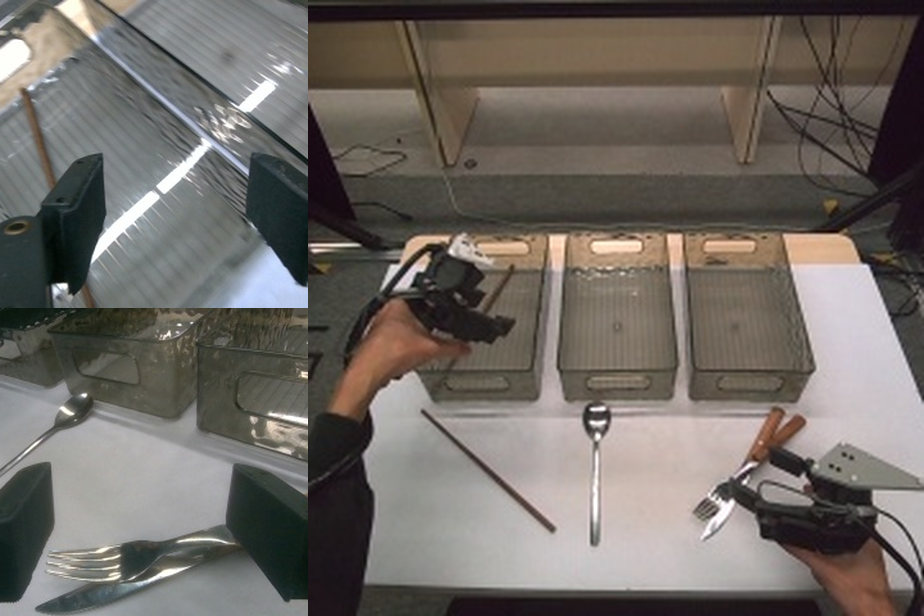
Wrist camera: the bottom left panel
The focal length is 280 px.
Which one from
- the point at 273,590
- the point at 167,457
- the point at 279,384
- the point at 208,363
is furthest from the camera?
the point at 279,384

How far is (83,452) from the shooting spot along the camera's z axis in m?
0.25

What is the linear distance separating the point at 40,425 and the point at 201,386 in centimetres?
17.3

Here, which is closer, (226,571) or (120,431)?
(226,571)

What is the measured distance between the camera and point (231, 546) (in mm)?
165

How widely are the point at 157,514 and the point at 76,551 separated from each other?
0.06m

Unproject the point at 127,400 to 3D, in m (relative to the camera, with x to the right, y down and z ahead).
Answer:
(-0.027, -0.062, 0.281)

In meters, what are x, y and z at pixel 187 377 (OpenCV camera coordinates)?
(0.030, -0.076, 0.258)

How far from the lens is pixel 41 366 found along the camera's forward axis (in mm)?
331

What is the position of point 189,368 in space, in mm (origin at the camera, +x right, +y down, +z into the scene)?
(30, -83, 254)

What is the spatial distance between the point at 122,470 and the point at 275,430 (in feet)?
0.38

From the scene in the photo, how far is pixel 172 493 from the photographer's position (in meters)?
0.20

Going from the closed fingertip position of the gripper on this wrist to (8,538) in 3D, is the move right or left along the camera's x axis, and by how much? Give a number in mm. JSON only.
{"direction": "left", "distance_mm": 27}

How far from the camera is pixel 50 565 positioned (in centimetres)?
16.9

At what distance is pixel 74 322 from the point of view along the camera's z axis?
0.31m

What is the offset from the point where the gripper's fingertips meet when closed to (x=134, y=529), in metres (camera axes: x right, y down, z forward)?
(-0.006, 0.038, 0.073)

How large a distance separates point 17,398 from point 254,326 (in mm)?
286

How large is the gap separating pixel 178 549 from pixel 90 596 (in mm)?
57

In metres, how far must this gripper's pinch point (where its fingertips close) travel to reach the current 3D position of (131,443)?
0.14

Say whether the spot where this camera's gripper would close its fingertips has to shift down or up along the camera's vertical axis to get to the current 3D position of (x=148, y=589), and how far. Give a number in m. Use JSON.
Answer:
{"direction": "down", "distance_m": 0.065}

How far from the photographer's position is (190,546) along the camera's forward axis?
0.547 ft

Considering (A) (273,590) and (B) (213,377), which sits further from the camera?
(B) (213,377)

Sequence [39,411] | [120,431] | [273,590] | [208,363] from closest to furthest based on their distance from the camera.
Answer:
[273,590] < [208,363] < [120,431] < [39,411]

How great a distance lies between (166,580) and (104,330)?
0.33 meters

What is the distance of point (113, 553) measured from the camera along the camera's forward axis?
171 millimetres

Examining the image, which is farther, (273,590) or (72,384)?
(72,384)

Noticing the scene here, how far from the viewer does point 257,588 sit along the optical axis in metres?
0.15
